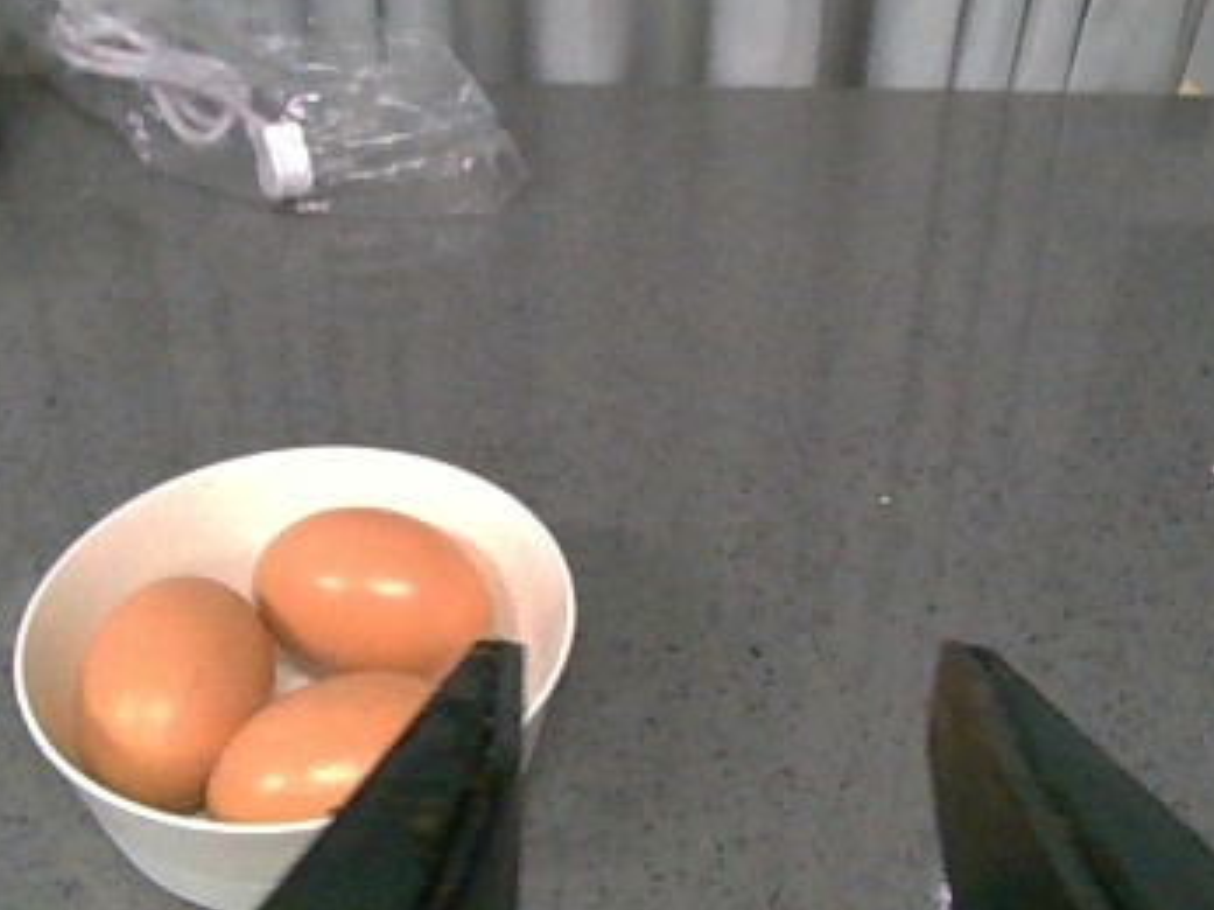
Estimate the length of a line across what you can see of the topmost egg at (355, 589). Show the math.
Physical size ≈ 5.6 cm
Edges: (253, 583), (490, 598)
Apparent size = √((490 - 253)² + (598 - 583)²) = 237 px
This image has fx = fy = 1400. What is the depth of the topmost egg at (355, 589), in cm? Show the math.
Distance from the camera = focal length · physical size / apparent size = 1400 · 5.6 / 237 = 33.1 cm
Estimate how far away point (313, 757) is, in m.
0.27
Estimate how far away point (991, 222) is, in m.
0.58
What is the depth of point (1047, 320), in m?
0.51
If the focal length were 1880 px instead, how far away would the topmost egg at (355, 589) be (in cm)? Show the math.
Distance from the camera = focal length · physical size / apparent size = 1880 · 5.6 / 237 = 44.4 cm
